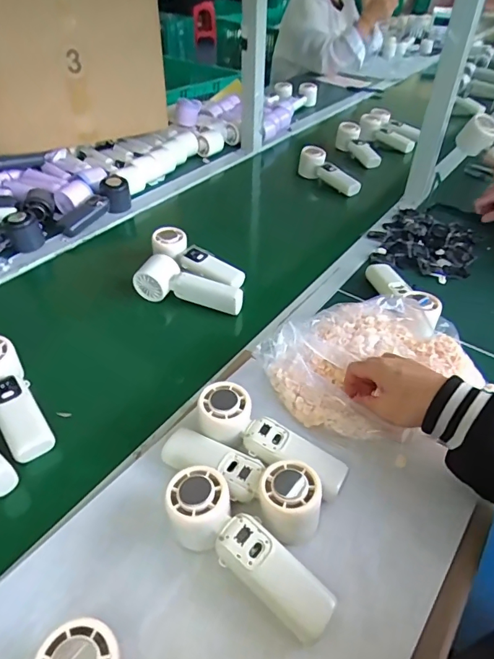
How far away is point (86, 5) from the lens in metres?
0.872

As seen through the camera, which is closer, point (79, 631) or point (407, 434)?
point (79, 631)

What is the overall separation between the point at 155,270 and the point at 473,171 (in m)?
0.815

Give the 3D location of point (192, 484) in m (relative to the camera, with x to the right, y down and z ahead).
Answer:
(-0.048, 0.137, 0.402)

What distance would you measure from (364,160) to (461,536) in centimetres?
93.1

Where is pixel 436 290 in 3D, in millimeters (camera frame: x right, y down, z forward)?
(306, -64, 733)

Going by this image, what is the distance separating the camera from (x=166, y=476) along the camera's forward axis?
45.6 centimetres

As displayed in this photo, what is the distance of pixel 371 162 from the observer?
3.649 ft

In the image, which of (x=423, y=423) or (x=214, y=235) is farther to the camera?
(x=214, y=235)

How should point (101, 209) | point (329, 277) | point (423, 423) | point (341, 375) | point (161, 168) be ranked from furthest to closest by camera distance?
1. point (161, 168)
2. point (101, 209)
3. point (329, 277)
4. point (341, 375)
5. point (423, 423)

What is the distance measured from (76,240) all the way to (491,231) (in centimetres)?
76.7

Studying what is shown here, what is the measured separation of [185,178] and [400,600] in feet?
3.002

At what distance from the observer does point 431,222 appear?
88.6 centimetres

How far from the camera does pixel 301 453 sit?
45.9 cm

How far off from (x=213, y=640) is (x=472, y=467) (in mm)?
269

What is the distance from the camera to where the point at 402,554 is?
417 millimetres

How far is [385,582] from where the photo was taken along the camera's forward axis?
399mm

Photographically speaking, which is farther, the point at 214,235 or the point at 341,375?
the point at 214,235

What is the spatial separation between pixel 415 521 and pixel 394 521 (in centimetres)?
2.0

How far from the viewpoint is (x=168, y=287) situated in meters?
0.685

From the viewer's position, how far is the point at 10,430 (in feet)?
1.606

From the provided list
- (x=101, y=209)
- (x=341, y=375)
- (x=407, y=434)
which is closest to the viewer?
(x=407, y=434)

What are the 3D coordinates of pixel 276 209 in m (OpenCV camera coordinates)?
(0.100, -0.409, 1.539)
